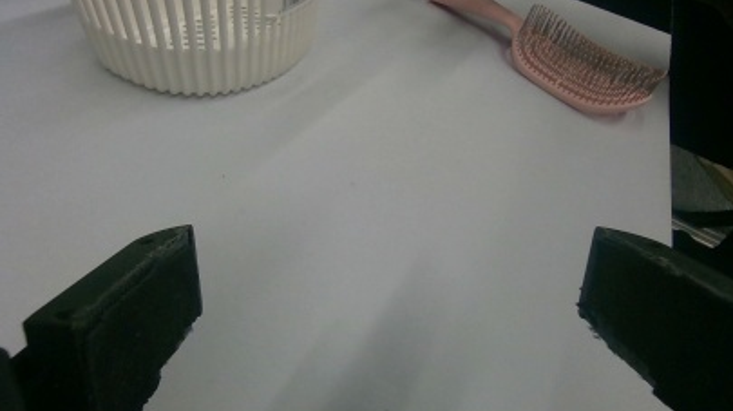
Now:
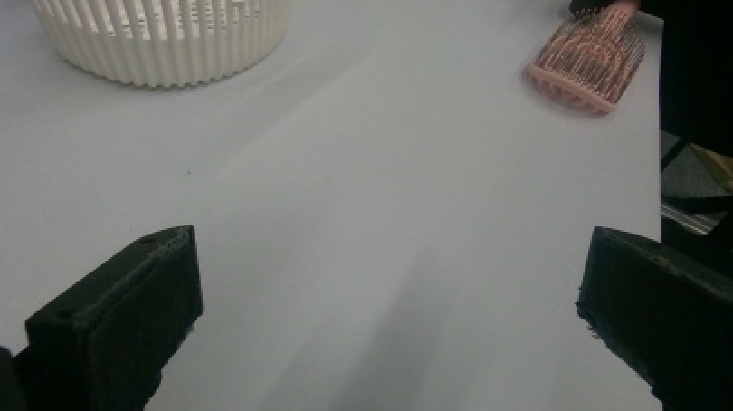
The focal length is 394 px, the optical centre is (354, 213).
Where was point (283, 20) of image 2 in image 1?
[307, 33]
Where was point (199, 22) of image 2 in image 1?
[235, 35]
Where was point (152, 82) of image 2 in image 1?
[187, 90]
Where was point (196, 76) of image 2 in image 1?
[227, 86]
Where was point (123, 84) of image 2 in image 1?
[160, 92]
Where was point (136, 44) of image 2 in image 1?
[173, 54]
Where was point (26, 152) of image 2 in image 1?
[72, 154]
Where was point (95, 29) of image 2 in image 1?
[135, 40]
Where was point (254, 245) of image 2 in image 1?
[285, 244]
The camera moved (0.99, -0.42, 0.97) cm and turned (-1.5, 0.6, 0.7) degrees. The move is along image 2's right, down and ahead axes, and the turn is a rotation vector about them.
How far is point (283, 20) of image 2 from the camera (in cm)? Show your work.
Same point in image 1: (307, 33)
Lens distortion: small
Corrected for the turn = (307, 33) rotated by (1.5, -0.6, -0.7) degrees = (300, 21)
Parallax in x = 300 - 283 = 17 px
Pixels from centre = 300 - 354 = -54 px
Depth = (focal length * move right - pixels from centre * move ahead) / parallax = (394 * 0.99 - (-54) * 0.97) / 17 = (390.06 - (-52.38)) / 17 = 442.44 / 17 = 26.0 cm
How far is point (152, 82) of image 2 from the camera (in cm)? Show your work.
Same point in image 1: (187, 90)
Lens distortion: small
Corrected for the turn = (187, 90) rotated by (1.5, -0.6, -0.7) degrees = (179, 80)
Parallax in x = 179 - 152 = 27 px
Pixels from centre = 179 - 354 = -175 px
Depth = (focal length * move right - pixels from centre * move ahead) / parallax = (394 * 0.99 - (-175) * 0.97) / 27 = (390.06 - (-169.75)) / 27 = 559.81 / 27 = 20.7 cm
